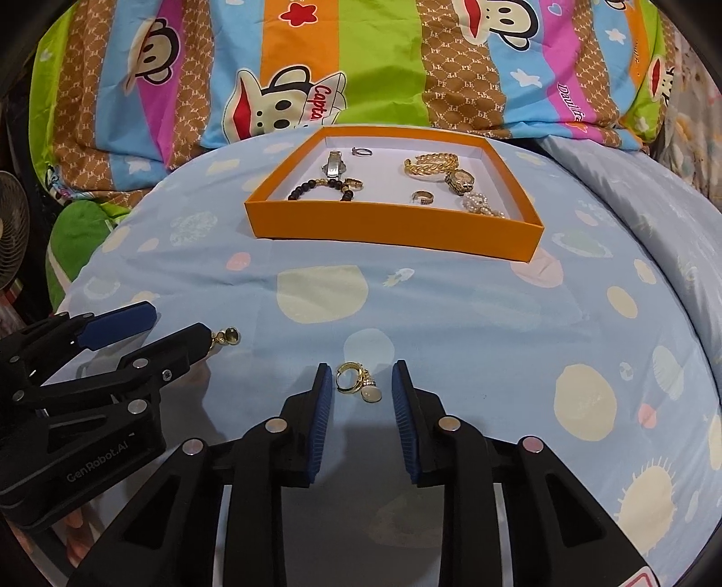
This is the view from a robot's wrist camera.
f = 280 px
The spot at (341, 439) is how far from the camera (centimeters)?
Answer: 10.7
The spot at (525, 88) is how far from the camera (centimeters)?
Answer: 32.6
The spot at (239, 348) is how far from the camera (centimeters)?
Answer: 13.7
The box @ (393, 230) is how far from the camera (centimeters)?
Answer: 17.5
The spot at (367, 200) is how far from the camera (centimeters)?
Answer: 22.6
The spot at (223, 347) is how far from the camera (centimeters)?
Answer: 13.8
